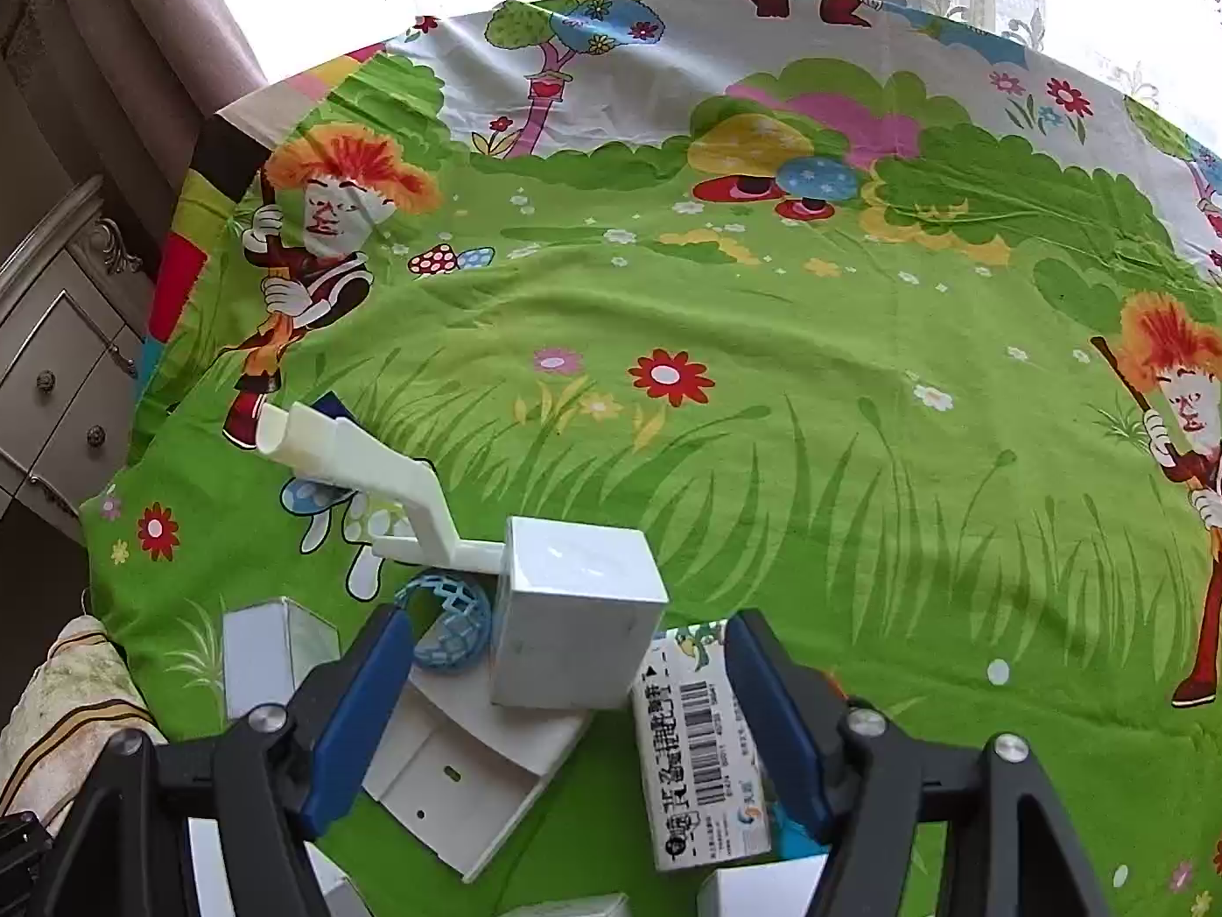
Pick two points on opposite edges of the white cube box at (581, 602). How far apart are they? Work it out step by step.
True size ≈ 5.4 cm
Edge pixels: (570, 708), (590, 524)
Apparent size = √((590 − 570)² + (708 − 524)²) = 185 px
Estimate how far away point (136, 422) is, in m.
0.283
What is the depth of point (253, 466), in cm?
26.4
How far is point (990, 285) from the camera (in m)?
0.233
